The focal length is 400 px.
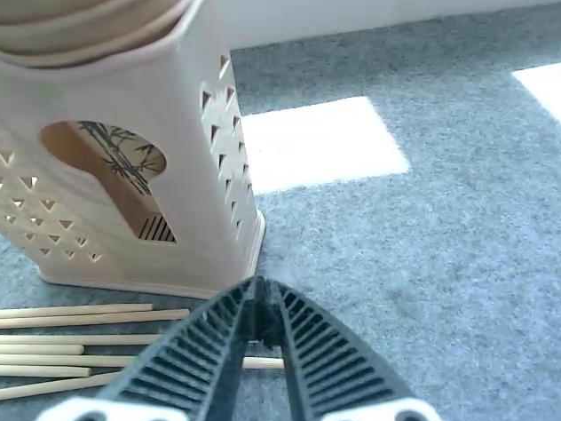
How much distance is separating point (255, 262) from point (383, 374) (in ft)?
0.57

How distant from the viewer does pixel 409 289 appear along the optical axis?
23.7cm

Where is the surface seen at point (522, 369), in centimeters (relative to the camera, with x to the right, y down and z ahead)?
(12.5, 8.2, 20.3)

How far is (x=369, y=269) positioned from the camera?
247 millimetres

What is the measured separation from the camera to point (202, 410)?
73 mm

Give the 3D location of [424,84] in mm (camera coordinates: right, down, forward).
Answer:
(132, -115, 363)

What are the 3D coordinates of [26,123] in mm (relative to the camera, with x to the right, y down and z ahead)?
(-91, -31, 146)

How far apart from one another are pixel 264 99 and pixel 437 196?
17.9cm

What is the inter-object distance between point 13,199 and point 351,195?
0.20 m

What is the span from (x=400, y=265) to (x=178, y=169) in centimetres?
15.4

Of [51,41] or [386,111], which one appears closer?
[51,41]

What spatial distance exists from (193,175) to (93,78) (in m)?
0.05

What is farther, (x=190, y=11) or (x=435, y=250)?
(x=435, y=250)

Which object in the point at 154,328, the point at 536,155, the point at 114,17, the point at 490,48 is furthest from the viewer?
the point at 490,48

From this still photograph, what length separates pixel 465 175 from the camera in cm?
29.0

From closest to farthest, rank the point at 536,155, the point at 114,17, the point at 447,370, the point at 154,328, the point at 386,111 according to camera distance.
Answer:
the point at 114,17 → the point at 447,370 → the point at 154,328 → the point at 536,155 → the point at 386,111

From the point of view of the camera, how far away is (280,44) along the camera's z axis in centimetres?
42.6

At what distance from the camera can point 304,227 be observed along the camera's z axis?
27.1 centimetres

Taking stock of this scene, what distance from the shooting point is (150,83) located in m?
0.13

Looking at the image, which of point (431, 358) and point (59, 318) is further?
point (59, 318)

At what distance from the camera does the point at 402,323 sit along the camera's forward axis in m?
0.22

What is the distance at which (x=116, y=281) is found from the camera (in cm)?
24.9

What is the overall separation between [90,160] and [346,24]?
35.0 centimetres
